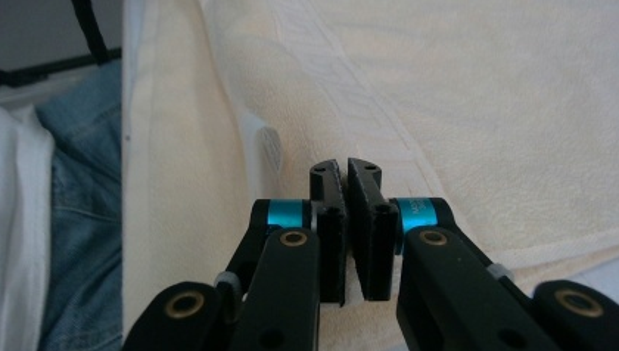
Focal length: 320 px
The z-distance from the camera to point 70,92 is 0.35 meters.
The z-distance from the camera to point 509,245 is 0.15 meters.
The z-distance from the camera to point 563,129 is 0.18 meters.
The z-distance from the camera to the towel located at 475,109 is 0.19 meters.
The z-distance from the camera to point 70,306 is 0.22 meters.
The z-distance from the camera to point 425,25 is 0.24 meters.
